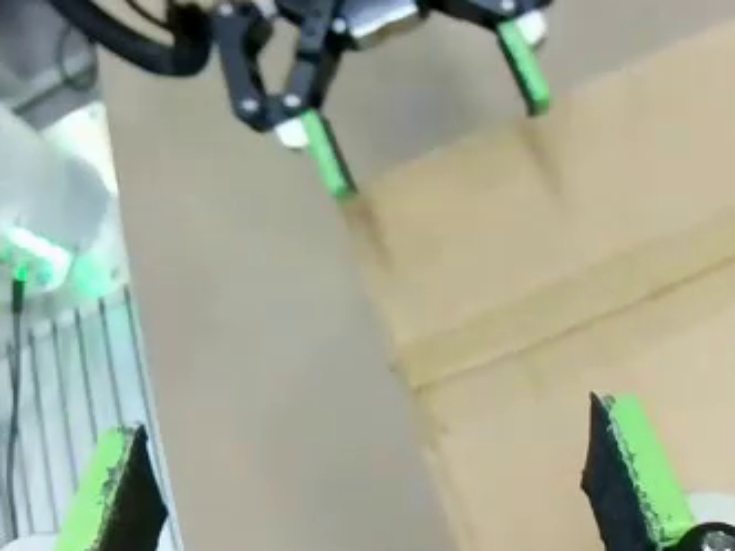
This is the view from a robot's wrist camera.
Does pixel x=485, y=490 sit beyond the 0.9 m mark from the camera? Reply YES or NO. NO
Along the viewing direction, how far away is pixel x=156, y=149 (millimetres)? Around 626 mm
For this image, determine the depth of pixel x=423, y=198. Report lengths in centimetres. Around 41.4 cm
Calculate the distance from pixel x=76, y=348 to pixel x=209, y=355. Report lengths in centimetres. Around 28.1 cm
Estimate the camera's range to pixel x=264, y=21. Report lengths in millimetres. Around 349 mm
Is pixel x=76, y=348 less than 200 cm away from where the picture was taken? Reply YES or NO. YES
